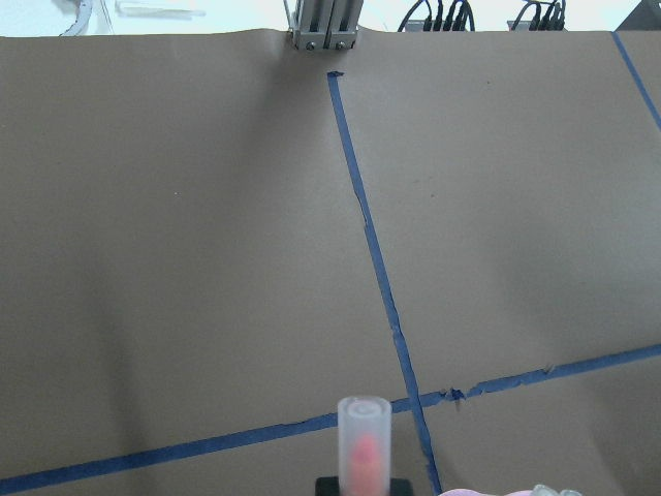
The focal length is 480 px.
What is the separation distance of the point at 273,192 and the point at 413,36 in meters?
0.27

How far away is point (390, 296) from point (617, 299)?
0.763ft

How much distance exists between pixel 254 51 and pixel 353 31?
10.7 cm

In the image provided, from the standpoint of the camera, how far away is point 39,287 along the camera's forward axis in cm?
37.7

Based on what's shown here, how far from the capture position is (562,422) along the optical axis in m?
0.41

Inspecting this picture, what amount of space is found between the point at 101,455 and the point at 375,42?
1.583 feet

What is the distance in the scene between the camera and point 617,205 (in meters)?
0.52

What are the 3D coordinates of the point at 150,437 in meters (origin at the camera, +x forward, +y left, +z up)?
(0.350, 0.132, -0.136)

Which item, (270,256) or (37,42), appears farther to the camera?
(37,42)

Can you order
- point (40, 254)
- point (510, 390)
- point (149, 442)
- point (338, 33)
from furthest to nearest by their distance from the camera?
point (338, 33) > point (510, 390) > point (40, 254) > point (149, 442)

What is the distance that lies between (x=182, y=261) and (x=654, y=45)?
26.39 inches

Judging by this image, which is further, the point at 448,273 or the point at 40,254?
the point at 448,273

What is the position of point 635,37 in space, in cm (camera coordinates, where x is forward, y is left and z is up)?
(64.0, -40.8, 28.6)

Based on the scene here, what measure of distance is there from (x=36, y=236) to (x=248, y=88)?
23.9cm

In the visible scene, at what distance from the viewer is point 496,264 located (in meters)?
0.46

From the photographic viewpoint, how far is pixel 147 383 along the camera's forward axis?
0.36 meters

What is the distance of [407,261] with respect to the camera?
44.5 centimetres

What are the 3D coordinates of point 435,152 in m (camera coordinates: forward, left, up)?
(0.501, -0.109, 0.102)

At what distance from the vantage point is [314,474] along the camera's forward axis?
1.183 feet

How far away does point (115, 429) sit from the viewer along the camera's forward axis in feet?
1.14

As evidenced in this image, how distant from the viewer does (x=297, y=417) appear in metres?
0.37

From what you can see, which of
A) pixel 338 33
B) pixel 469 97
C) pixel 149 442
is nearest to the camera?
pixel 149 442

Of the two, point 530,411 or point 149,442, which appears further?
point 530,411
